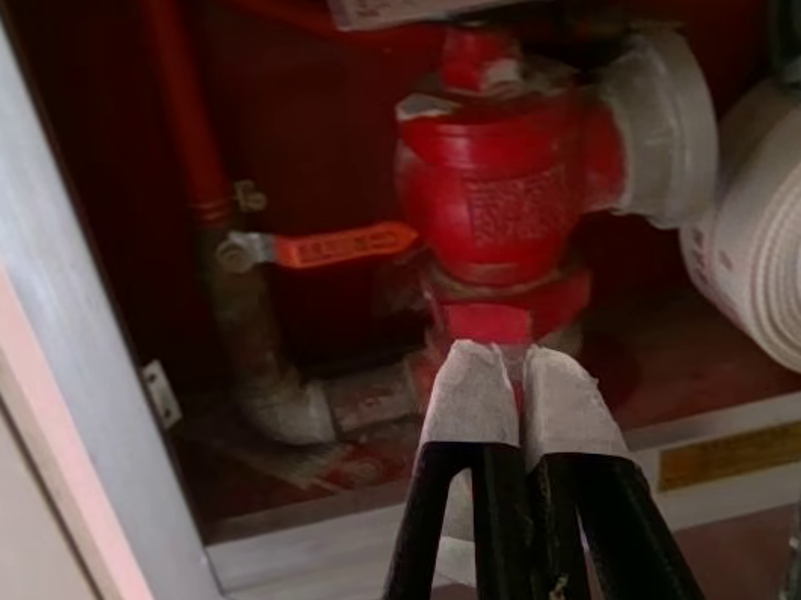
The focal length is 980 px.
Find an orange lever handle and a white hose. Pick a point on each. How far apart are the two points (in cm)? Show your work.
Orange lever handle: at (302, 252), depth ≈ 50.8 cm
White hose: at (765, 244), depth ≈ 54.8 cm
Gap in the image plane ≈ 25.4 cm
Depth gap = 54.8 − 50.8 = 4.0 cm
Straight-line distance = √(gap in the image plane² + depth gap²) = √(25.4² + 4.0²) = 25.7 cm
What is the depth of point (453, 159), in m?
0.492
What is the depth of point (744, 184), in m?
0.556
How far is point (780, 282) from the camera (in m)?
0.561
